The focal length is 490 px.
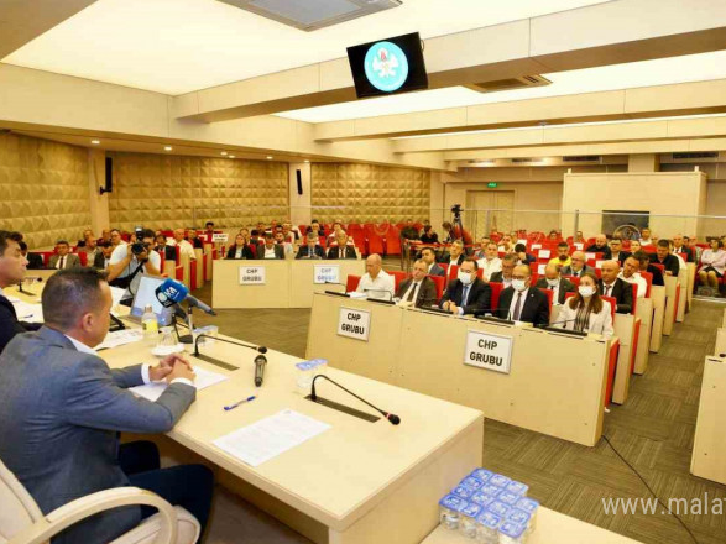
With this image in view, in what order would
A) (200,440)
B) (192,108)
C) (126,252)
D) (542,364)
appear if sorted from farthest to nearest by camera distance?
(192,108)
(126,252)
(542,364)
(200,440)

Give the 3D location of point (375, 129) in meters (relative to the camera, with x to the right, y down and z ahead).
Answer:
(0.28, -2.94, 9.98)

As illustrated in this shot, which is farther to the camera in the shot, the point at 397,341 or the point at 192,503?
the point at 397,341

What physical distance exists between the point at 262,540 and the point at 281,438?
0.99 meters

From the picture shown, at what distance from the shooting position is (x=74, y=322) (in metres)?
1.88

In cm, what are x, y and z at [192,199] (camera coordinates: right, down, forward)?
(-472, -202, 1382)

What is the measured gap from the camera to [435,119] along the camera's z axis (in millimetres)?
9055

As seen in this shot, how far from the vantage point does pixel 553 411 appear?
379 cm

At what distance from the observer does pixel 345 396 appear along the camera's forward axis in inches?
92.5

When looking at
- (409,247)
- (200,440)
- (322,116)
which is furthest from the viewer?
(409,247)

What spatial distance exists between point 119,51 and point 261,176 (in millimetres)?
9529

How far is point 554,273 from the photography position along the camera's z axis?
5554 mm

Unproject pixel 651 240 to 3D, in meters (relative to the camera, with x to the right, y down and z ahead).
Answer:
(6.31, -0.69, 10.27)

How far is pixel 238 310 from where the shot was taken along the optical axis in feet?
27.2

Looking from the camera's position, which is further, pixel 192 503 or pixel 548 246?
pixel 548 246

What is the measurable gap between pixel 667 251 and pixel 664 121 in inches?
158

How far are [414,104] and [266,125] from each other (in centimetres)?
332

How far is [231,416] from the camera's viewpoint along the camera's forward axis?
215 centimetres

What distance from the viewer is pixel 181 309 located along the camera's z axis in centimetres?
328

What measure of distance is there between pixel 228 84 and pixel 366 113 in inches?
127

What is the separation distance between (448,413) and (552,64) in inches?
149

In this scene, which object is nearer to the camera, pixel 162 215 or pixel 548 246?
pixel 548 246

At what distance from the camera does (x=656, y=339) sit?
590cm
